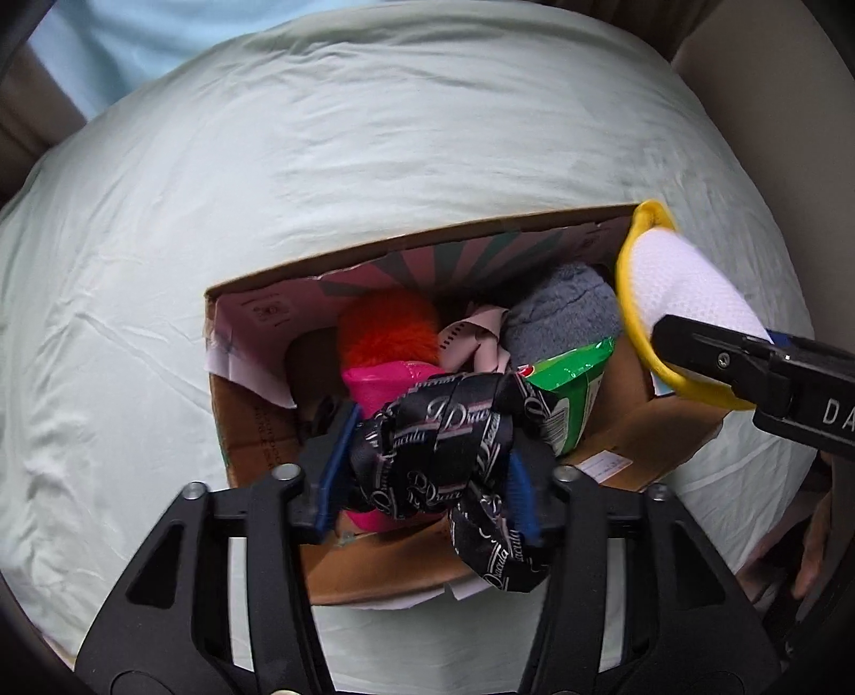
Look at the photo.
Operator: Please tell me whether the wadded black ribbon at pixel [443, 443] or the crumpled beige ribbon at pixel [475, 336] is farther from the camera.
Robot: the crumpled beige ribbon
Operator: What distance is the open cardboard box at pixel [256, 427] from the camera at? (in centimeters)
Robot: 15.6 cm
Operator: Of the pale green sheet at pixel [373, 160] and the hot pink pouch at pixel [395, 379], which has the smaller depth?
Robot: the hot pink pouch
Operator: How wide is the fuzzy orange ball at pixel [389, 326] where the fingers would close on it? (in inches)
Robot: 2.4 in
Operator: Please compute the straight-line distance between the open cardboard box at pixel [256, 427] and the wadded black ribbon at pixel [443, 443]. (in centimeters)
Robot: 12.3 cm
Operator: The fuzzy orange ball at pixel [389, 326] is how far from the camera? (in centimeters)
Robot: 18.9 cm
